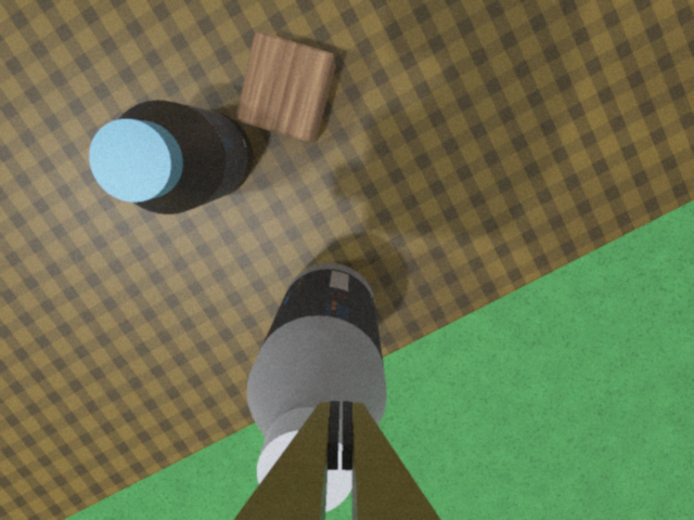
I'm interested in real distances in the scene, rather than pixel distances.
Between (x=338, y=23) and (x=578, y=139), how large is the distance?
0.490ft

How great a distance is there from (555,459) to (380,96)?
4.217 feet

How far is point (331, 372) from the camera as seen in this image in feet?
0.569

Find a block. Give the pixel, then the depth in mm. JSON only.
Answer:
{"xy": [285, 87], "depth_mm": 233}

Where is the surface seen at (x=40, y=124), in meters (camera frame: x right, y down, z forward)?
(-0.175, -0.078, 0.277)

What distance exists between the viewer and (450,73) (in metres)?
0.268

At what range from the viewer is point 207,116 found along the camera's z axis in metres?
0.220

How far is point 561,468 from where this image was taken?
1.274m

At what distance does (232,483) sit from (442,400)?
60.5 centimetres

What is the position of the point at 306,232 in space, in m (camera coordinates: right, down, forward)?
(-0.024, -0.017, 0.290)

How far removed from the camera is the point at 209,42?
266 mm

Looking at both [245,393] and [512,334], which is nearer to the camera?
[245,393]

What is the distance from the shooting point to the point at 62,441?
32.5cm

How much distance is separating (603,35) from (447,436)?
1.156 m

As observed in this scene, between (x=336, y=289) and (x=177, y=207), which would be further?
(x=336, y=289)

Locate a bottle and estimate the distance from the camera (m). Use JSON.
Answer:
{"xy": [318, 363], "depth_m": 0.175}

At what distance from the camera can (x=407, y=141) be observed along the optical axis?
27.7 centimetres

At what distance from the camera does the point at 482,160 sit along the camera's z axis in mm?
279

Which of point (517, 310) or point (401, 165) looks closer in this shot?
point (401, 165)
